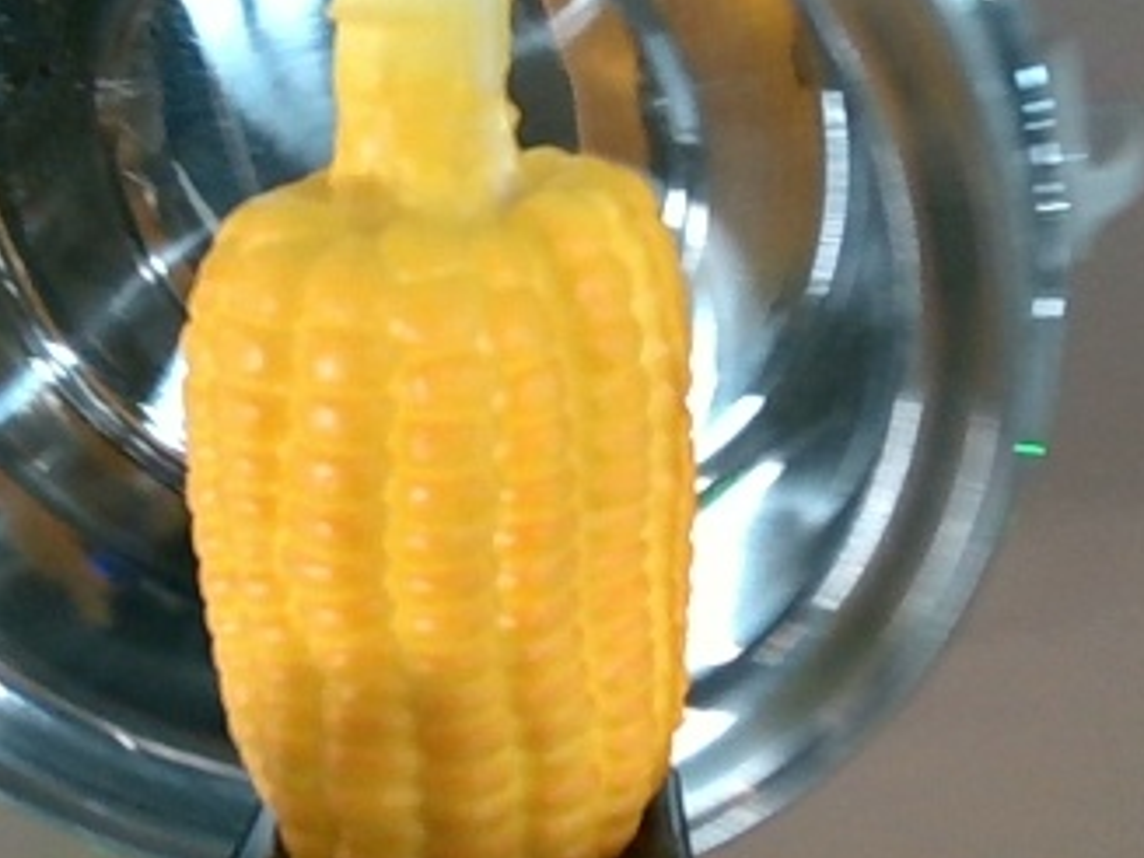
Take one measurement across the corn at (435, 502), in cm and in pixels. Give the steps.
Real size: about 4.8 cm
Edges: (190, 508), (694, 496)
Size in pixels = sqrt((694 - 190)^2 + (508 - 496)^2) = 504 px
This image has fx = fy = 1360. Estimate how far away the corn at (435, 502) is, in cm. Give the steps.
Distance = focal length * real size / size in pixels = 1360 * 4.8 / 504 = 13.0 cm
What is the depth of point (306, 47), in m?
0.29
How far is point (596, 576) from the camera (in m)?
0.13
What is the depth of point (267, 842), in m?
0.14
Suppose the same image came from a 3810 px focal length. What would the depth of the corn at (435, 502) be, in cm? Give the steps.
Distance = focal length * real size / size in pixels = 3810 * 4.8 / 504 = 36.3 cm
